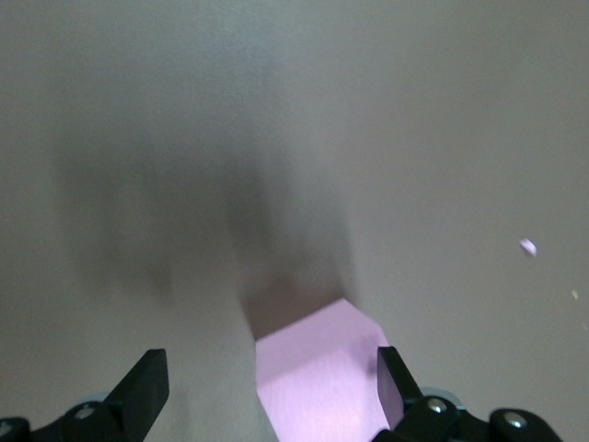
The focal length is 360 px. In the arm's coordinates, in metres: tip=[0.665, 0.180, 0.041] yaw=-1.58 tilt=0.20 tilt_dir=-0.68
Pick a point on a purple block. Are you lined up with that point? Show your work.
Purple block: pixel (316, 366)
Going straight down, the gripper lands at: (267, 327)
Offset right in the image ≈ 0.017 m
Offset up in the image ≈ -0.003 m
Image right, in the arm's axes = (cos(yaw), sin(yaw)) = (cos(-1.58), sin(-1.58)) = (-0.009, -1.000)
Image up, in the arm's axes = (-sin(yaw), cos(yaw)) = (1.000, -0.009)
Move = offset right × image right + offset up × image up = 0.017 × (-0.009, -1.000) + (-0.003) × (1.000, -0.009) = (-0.003, -0.017) m
Target = tip + move = (0.665, 0.180) + (-0.003, -0.017) = (0.662, 0.163) m
Length of the move = √((-0.003)² + (-0.017)²) = 0.017 m
Lined up (within 0.02 m)? 0.017 < 0.02, so yes
